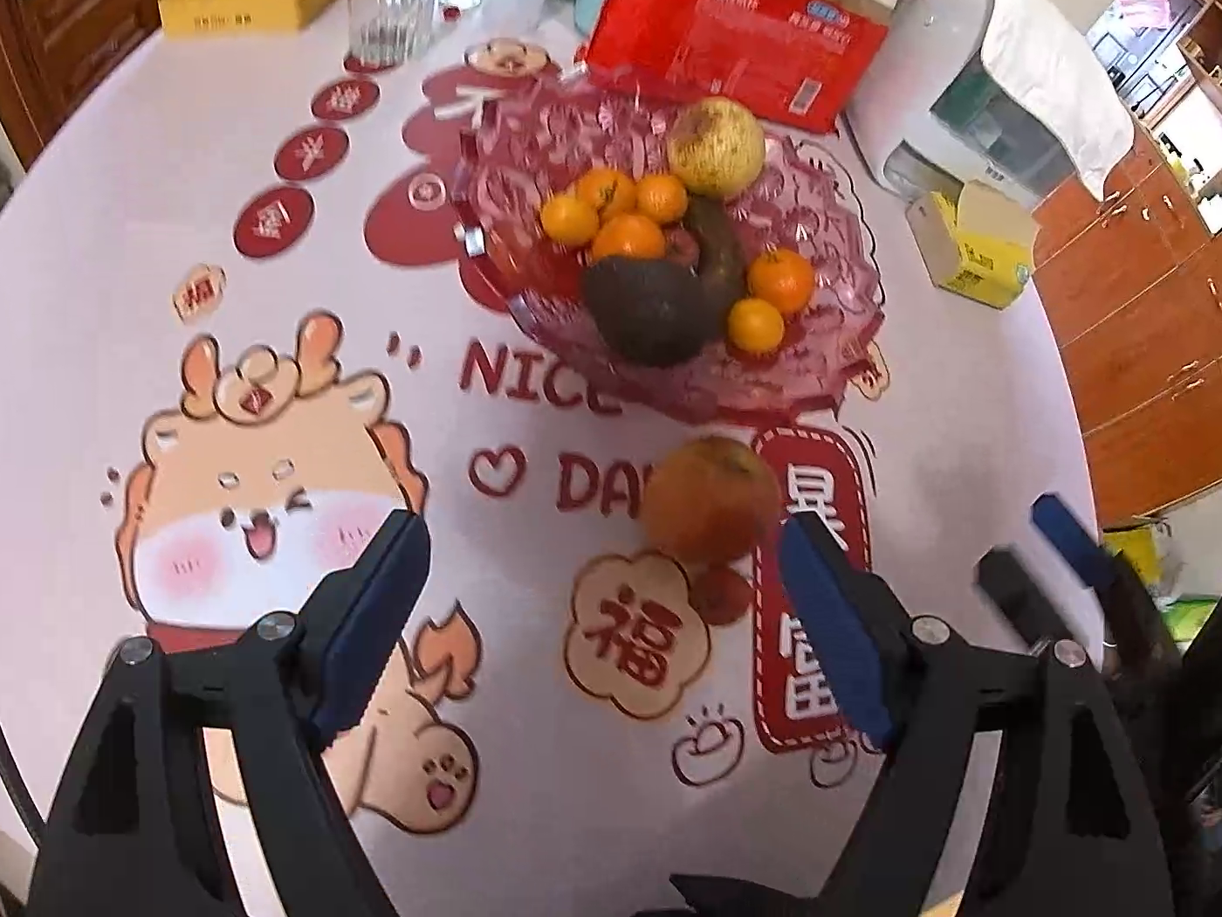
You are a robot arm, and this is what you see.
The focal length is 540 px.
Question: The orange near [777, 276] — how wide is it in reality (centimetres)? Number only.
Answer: 4

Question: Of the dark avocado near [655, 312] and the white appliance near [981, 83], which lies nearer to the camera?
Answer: dark avocado

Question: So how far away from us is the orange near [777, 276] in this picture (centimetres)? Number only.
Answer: 32

